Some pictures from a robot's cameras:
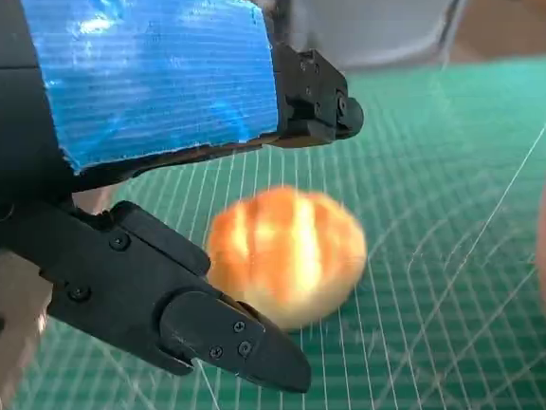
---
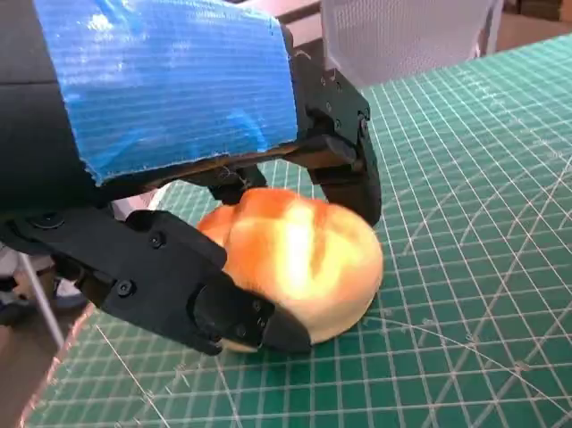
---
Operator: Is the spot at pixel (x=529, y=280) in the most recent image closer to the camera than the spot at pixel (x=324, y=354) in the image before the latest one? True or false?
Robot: True
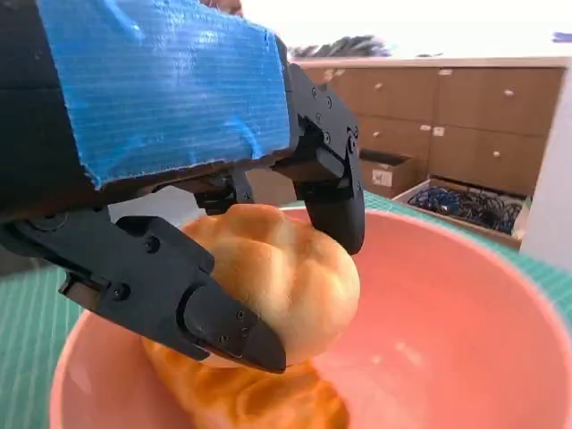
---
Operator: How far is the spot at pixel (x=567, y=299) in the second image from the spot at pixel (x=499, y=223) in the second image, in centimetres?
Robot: 4.5
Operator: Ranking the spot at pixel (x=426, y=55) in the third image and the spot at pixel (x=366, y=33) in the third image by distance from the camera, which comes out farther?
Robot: spot at pixel (x=366, y=33) in the third image
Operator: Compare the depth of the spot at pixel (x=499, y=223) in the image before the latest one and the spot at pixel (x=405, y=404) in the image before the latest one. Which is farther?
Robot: spot at pixel (x=499, y=223) in the image before the latest one
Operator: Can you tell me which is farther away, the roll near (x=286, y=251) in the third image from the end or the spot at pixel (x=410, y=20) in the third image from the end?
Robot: spot at pixel (x=410, y=20) in the third image from the end
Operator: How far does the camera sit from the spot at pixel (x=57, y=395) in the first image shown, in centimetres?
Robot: 16.8
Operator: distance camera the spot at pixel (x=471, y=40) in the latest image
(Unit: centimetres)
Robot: 194.2
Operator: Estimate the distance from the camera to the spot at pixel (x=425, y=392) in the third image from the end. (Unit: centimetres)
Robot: 15.3
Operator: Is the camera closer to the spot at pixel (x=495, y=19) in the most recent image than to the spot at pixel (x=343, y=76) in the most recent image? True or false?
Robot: True
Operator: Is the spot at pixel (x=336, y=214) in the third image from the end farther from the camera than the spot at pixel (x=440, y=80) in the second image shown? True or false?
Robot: False
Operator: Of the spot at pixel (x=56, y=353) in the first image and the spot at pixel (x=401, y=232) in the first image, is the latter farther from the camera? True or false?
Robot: True
